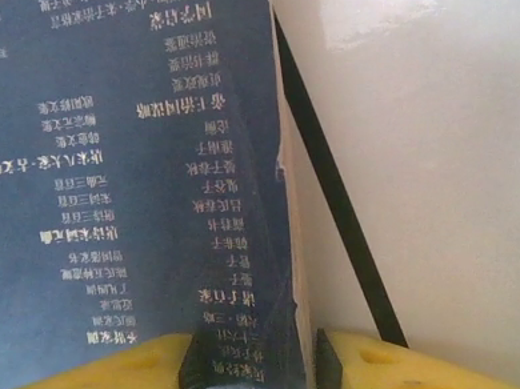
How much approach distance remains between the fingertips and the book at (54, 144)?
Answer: 1.5 cm.
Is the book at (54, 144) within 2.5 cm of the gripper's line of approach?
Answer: No.
